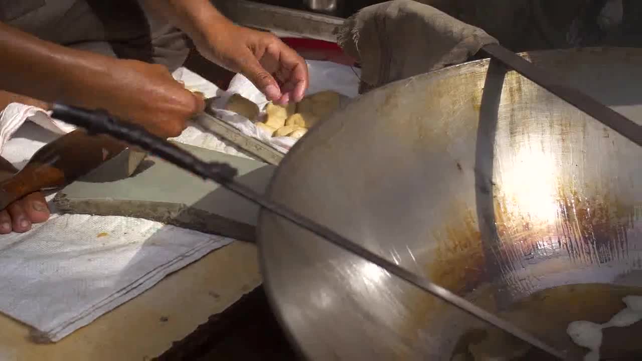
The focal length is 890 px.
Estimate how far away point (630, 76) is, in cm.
92.3
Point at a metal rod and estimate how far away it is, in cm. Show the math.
Location: (275, 207)
Edges: (55, 103), (564, 358)
Apparent size = sqrt((564 - 55)^2 + (358 - 103)^2) = 569 px
True size: about 42.7 cm
Distance from the camera = focal length * true size / apparent size = 890 * 42.7 / 569 = 66.8 cm
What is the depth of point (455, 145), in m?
0.922
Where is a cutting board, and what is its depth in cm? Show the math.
Location: (172, 195)
Edges: (59, 193), (263, 191)
Apparent size = sqrt((263 - 59)^2 + (193 - 191)^2) = 204 px
True size: about 24.0 cm
Distance from the camera = focal length * true size / apparent size = 890 * 24.0 / 204 = 104.7 cm
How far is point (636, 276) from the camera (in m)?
0.907
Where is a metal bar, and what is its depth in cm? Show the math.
Location: (238, 139)
Edges: (196, 116), (281, 160)
Apparent size = sqrt((281 - 196)^2 + (160 - 116)^2) = 96 px
True size: about 12.4 cm
Distance from the camera = focal length * true size / apparent size = 890 * 12.4 / 96 = 115.0 cm
